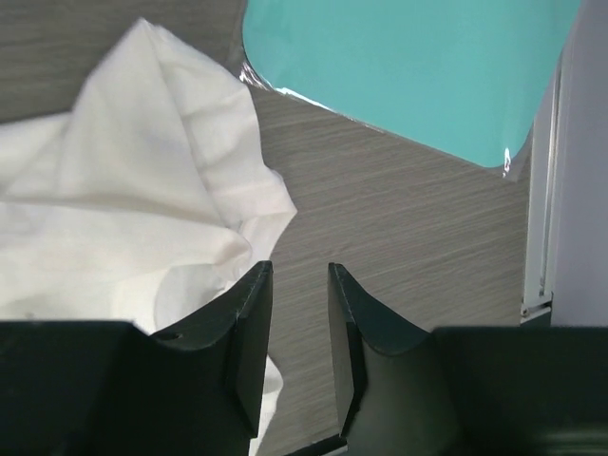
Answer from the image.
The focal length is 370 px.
**After a 50 mm push forward along its pointing axis, is the end effector still shy of the white cloth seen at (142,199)? Reply YES or NO.**
YES

**I need to center on the white cloth. Shift left or right? Tell me briefly.**
My answer: left.

